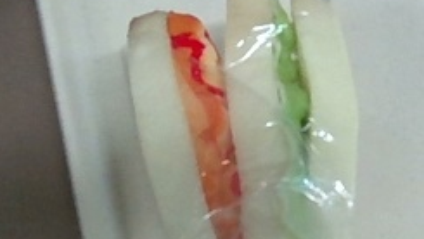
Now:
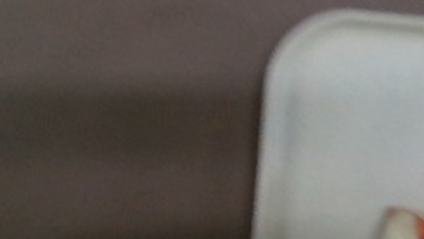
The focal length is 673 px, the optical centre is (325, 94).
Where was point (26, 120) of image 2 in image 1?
out of view
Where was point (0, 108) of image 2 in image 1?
out of view
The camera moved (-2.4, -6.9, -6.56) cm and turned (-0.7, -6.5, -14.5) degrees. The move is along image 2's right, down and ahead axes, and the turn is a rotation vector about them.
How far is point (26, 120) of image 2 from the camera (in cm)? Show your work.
Match in image 1: out of view, so can't triangulate
Depth ≈ 29.0 cm
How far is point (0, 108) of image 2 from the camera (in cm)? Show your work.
Match in image 1: out of view, so can't triangulate
Depth ≈ 29.0 cm
